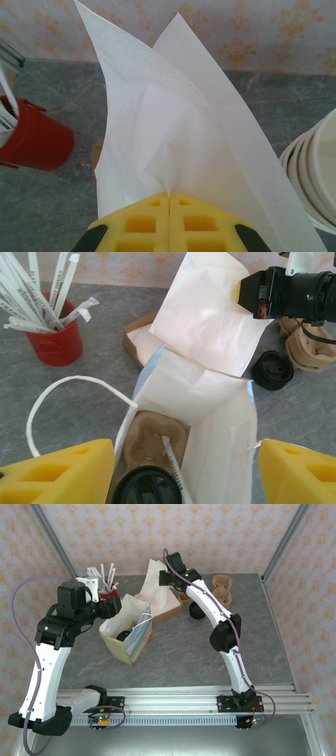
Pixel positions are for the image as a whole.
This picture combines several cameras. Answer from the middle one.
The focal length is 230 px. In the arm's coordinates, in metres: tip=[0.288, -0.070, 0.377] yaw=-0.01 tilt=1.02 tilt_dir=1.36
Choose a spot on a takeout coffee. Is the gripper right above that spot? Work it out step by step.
Takeout coffee: at (145, 488)
Going straight down, the gripper lands at: (133, 483)
Offset right in the image: about 0.017 m
Offset up in the image: about -0.006 m
Image right, in the arm's axes = (cos(yaw), sin(yaw)) = (cos(-0.01), sin(-0.01)) = (1.000, -0.010)
Image up, in the arm's axes = (-sin(yaw), cos(yaw)) = (0.010, 1.000)
Move = offset right * image right + offset up * image up = 0.017 * (1.000, -0.010) + (-0.006) * (0.010, 1.000) = (0.017, -0.006) m
New position = tip + move = (0.288, -0.070) + (0.017, -0.006) = (0.305, -0.076) m
Length of the move = sqrt(0.017^2 + (-0.006)^2) = 0.018 m
Lined up (within 0.02 m)? 0.018 < 0.02, so yes
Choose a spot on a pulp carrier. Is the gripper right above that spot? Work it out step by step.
Pulp carrier: at (152, 436)
Going straight down, the gripper lands at: (133, 483)
Offset right in the image: about 0.042 m
Offset up in the image: about 0.089 m
Image right, in the arm's axes = (cos(yaw), sin(yaw)) = (cos(-0.01), sin(-0.01)) = (1.000, -0.010)
Image up, in the arm's axes = (-sin(yaw), cos(yaw)) = (0.010, 1.000)
Move = offset right * image right + offset up * image up = 0.042 * (1.000, -0.010) + 0.089 * (0.010, 1.000) = (0.043, 0.089) m
New position = tip + move = (0.288, -0.070) + (0.043, 0.089) = (0.331, 0.019) m
Length of the move = sqrt(0.043^2 + 0.089^2) = 0.099 m
Lined up (within 0.02 m)? 0.099 >= 0.02, so no
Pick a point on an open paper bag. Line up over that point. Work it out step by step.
Open paper bag: at (215, 399)
Going straight down, the gripper lands at: (133, 483)
Offset right in the image: about 0.093 m
Offset up in the image: about 0.098 m
Image right, in the arm's axes = (cos(yaw), sin(yaw)) = (cos(-0.01), sin(-0.01)) = (1.000, -0.010)
Image up, in the arm's axes = (-sin(yaw), cos(yaw)) = (0.010, 1.000)
Move = offset right * image right + offset up * image up = 0.093 * (1.000, -0.010) + 0.098 * (0.010, 1.000) = (0.094, 0.097) m
New position = tip + move = (0.288, -0.070) + (0.094, 0.097) = (0.382, 0.027) m
Length of the move = sqrt(0.094^2 + 0.097^2) = 0.135 m
Already lined up (within 0.02 m)? 0.135 >= 0.02, so no
